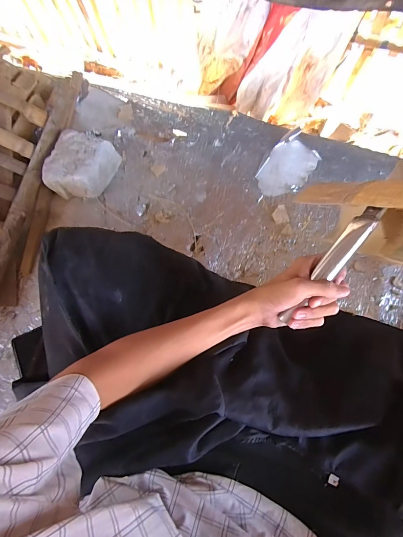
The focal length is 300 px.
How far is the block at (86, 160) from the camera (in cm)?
65.7
